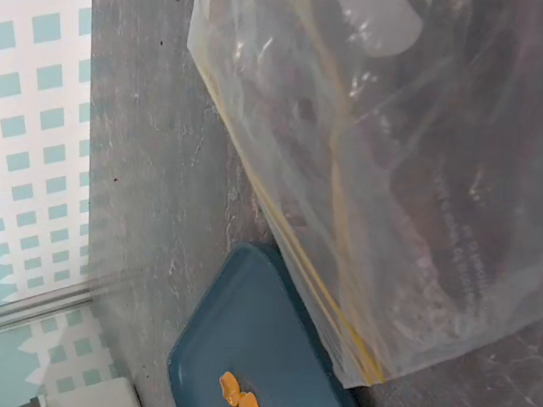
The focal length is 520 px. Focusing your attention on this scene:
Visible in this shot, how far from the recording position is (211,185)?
0.36m

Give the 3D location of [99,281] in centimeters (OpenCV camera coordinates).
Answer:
(-26.7, 11.2, 79.4)

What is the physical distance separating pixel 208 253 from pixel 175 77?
117 millimetres

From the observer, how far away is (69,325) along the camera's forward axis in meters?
0.93

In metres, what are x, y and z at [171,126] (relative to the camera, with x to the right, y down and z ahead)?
(-0.075, -0.054, 0.398)

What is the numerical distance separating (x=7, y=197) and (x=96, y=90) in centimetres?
25.0

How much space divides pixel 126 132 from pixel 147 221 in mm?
81

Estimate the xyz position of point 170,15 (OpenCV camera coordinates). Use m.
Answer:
(-0.068, -0.115, 0.359)

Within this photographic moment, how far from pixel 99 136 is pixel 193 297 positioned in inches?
9.96

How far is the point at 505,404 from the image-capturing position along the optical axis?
7.80 inches

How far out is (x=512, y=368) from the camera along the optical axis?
194mm

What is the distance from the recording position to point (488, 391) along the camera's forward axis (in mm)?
202

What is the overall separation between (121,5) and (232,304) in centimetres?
24.9

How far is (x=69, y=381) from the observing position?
2.839 feet

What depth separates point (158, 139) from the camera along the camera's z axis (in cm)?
42.7

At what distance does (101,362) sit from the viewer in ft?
2.98

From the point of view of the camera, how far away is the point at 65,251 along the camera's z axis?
85.3cm
